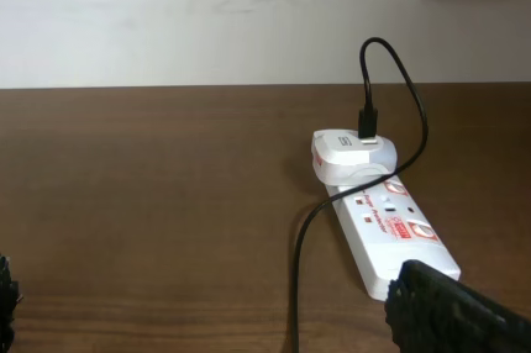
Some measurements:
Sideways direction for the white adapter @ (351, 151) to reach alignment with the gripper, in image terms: left.
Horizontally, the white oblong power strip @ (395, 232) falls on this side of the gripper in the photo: right
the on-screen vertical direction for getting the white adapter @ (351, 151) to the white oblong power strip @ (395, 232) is down
